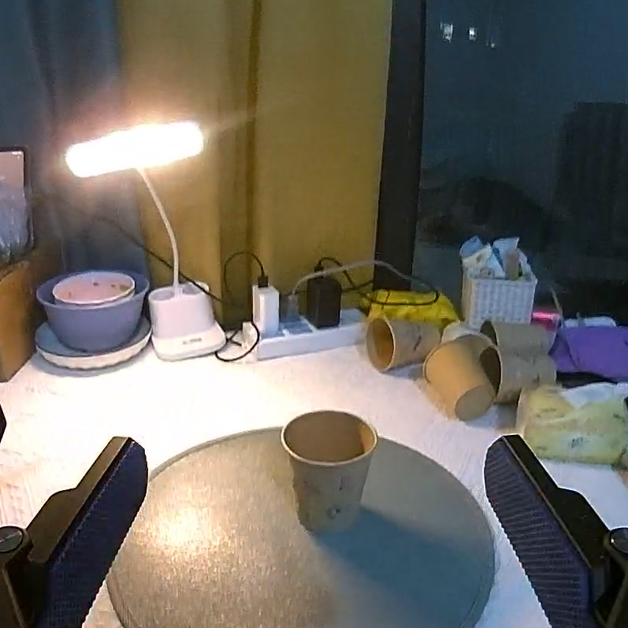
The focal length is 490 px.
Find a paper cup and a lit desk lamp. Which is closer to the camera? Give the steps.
Paper cup: at (328, 470), depth ≈ 33.6 cm
Lit desk lamp: at (135, 150), depth ≈ 49.1 cm
Depths: 33.6 < 49.1
Answer: paper cup
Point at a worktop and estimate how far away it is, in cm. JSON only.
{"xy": [7, 484], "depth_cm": 38.1}
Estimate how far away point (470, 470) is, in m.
0.449
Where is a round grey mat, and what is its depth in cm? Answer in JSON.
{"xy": [243, 595], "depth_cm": 30.8}
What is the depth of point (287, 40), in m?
0.568
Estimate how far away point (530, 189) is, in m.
0.806
